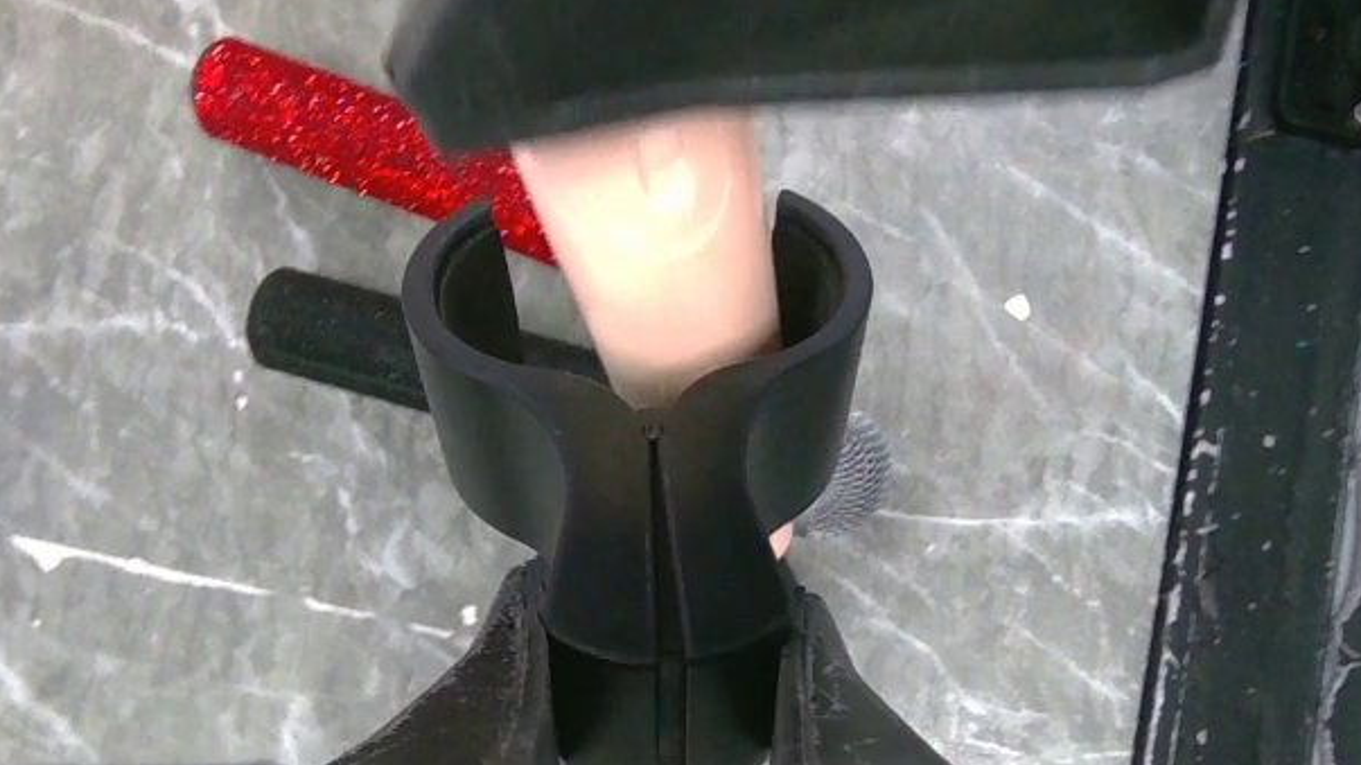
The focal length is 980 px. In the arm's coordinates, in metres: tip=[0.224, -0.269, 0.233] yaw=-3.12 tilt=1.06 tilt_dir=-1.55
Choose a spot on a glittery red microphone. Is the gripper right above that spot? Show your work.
Glittery red microphone: at (301, 116)
Where the gripper would land: (693, 603)
Gap right in the image ≈ -0.156 m
Gap up in the image ≈ 0.186 m
Image right, in the arm's axes = (cos(yaw), sin(yaw)) = (cos(-3.12), sin(-3.12)) = (-1.000, -0.022)
Image up, in the arm's axes = (-sin(yaw), cos(yaw)) = (0.022, -1.000)
Move = gap right * image right + gap up * image up = -0.156 * (-1.000, -0.022) + 0.186 * (0.022, -1.000) = (0.160, -0.183) m
Target = tip + move = (0.224, -0.269) + (0.160, -0.183) = (0.384, -0.452) m
Distance to move = sqrt(0.160^2 + (-0.183)^2) = 0.243 m
Lined up (within 0.02 m)? 0.243 >= 0.02, so no
